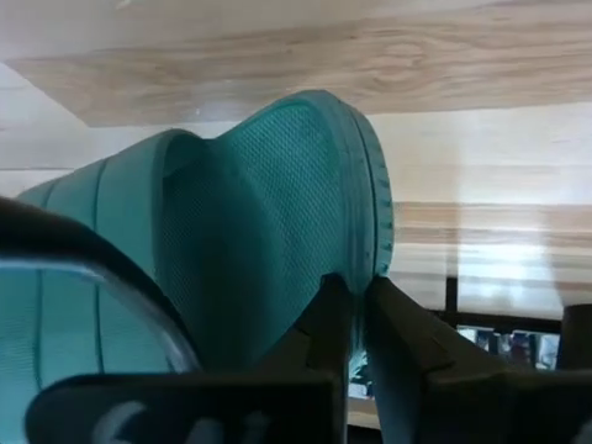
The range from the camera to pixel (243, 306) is 12.9 centimetres.
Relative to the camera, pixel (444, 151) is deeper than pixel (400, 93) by 3.1 centimetres.
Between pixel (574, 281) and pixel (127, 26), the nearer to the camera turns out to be pixel (127, 26).
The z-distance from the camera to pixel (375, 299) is 8.7 centimetres.
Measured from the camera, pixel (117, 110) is 18.1 centimetres away.
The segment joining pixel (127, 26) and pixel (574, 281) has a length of 37.9 centimetres.
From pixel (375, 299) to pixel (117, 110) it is 15.0 centimetres.
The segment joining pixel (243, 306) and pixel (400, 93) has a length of 9.2 centimetres.
